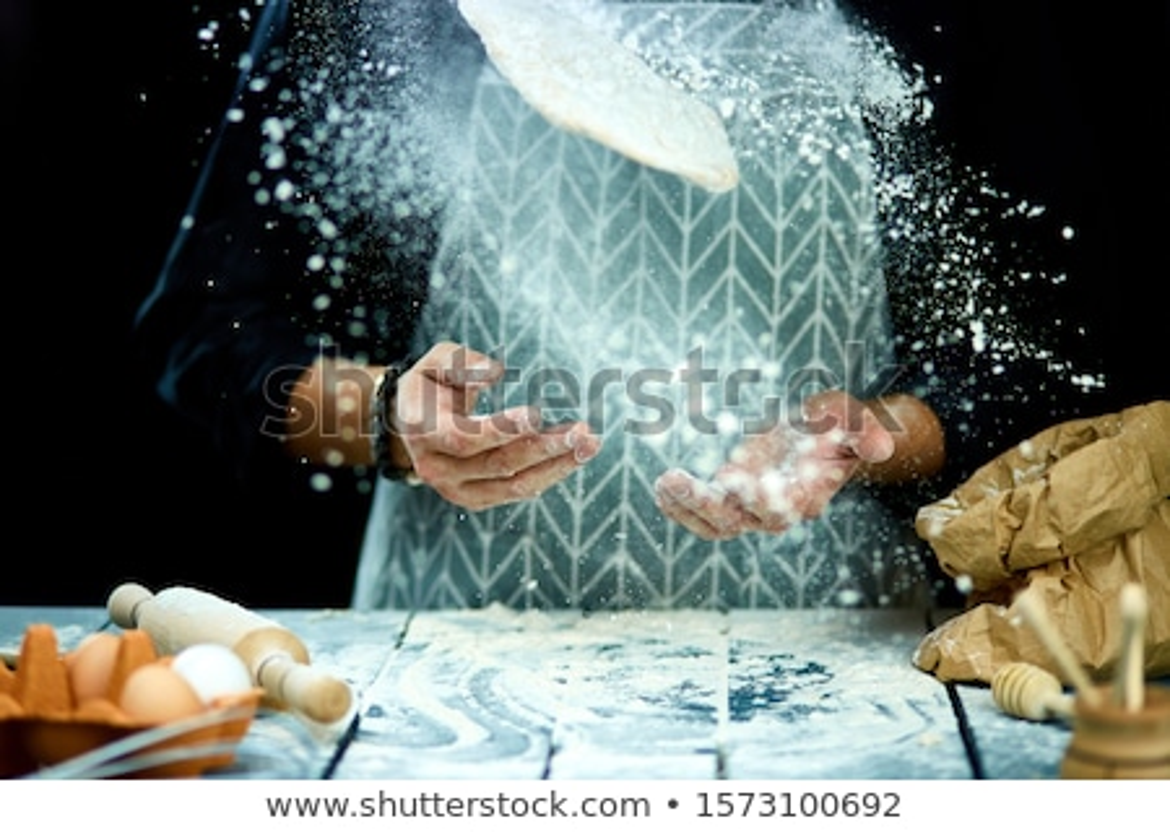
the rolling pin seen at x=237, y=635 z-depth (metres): 1.7
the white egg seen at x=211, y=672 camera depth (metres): 1.6
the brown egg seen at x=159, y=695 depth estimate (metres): 1.5
